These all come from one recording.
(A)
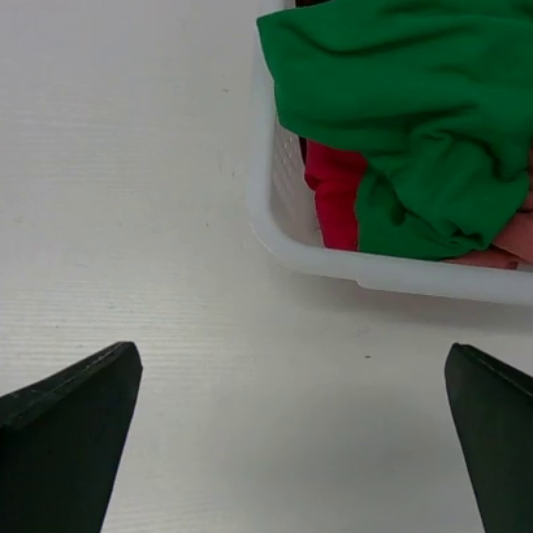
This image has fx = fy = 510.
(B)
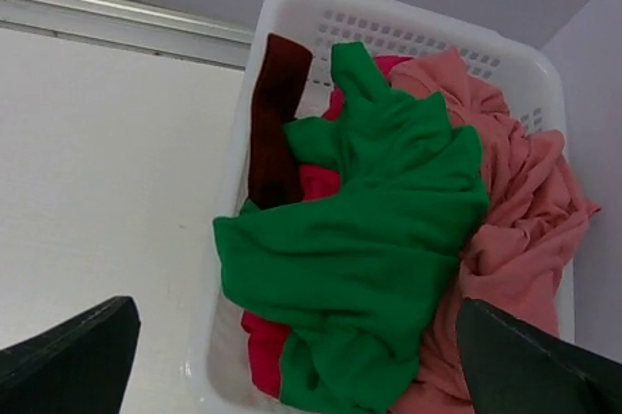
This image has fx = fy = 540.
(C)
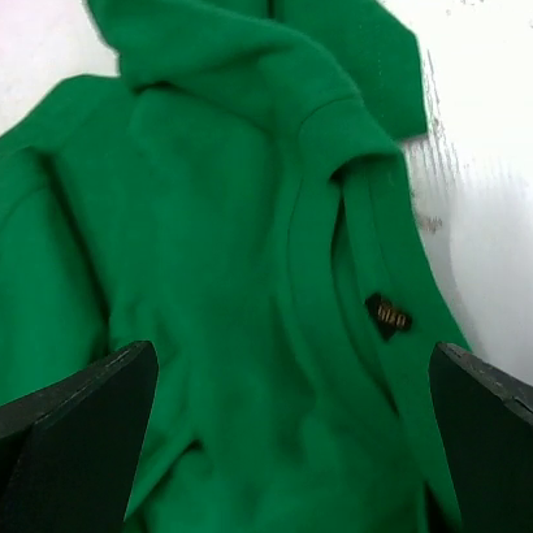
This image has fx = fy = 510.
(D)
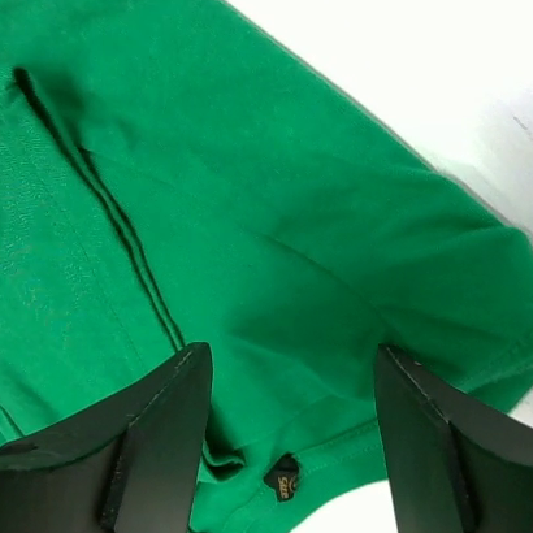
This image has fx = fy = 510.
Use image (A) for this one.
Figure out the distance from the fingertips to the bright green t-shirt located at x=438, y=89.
155 millimetres

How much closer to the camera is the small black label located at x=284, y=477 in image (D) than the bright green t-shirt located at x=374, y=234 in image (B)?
115 millimetres

